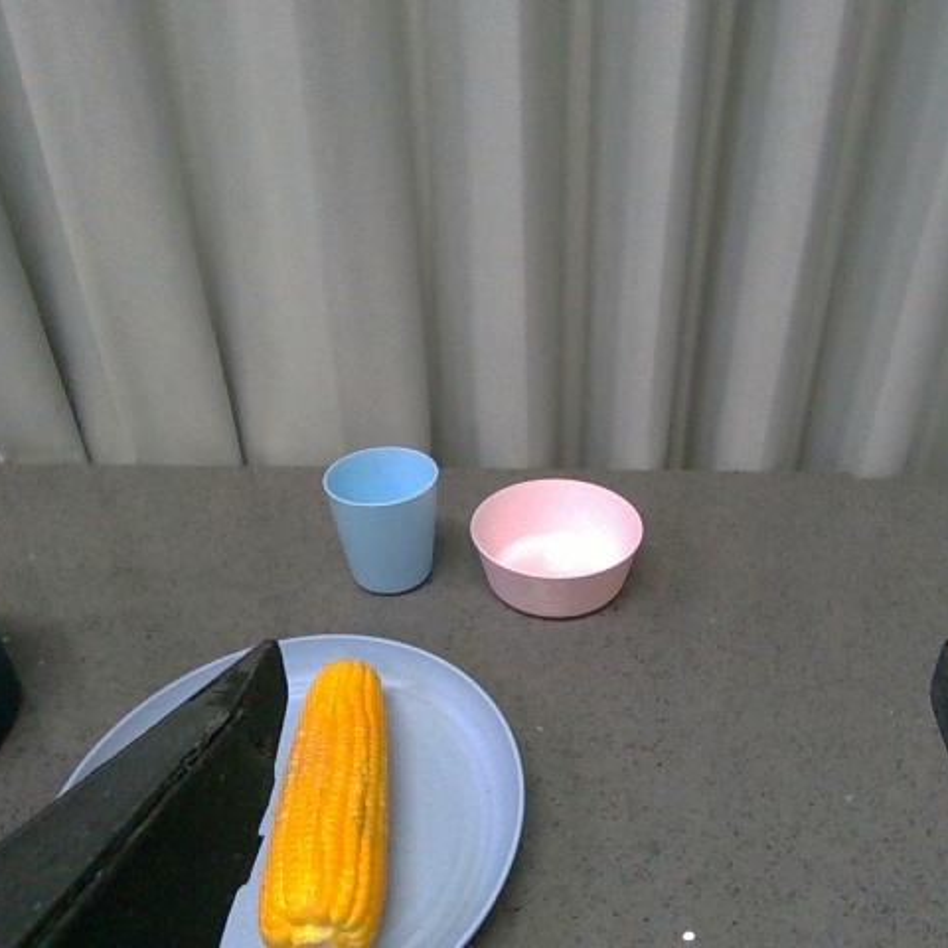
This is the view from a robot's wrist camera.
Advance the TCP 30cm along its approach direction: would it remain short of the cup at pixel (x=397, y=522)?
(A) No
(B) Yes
B
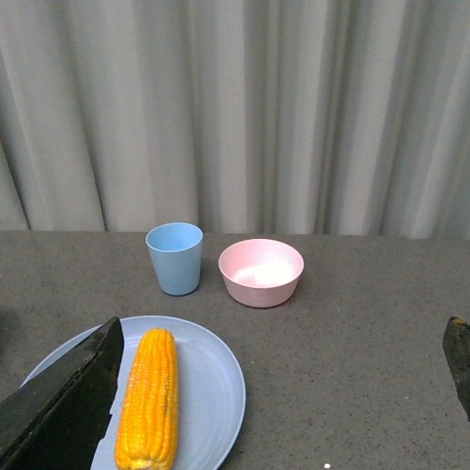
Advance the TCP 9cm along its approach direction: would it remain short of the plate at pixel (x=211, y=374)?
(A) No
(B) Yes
B
